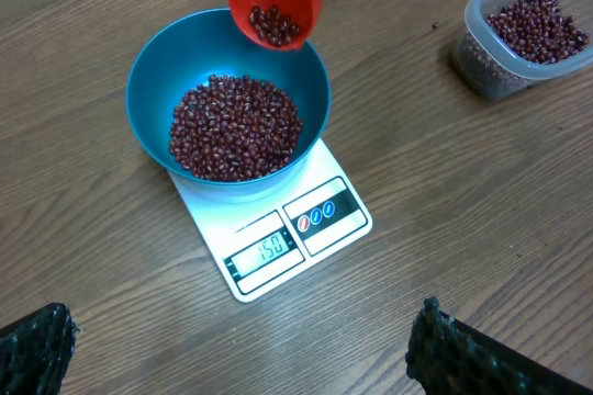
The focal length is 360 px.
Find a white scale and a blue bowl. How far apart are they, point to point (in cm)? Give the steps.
White scale: at (273, 228), depth ≈ 34.0 cm
Blue bowl: at (200, 47), depth ≈ 34.0 cm
Offset across the image ≈ 18.7 cm
Depth offset = 34.0 - 34.0 = 0.0 cm
Straight-line distance = sqrt(offset across the image^2 + depth offset^2) = sqrt(18.7^2 + 0.0^2) = 18.7 cm
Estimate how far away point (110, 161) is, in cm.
38.2
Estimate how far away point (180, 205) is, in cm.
36.7
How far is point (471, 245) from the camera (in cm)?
35.6
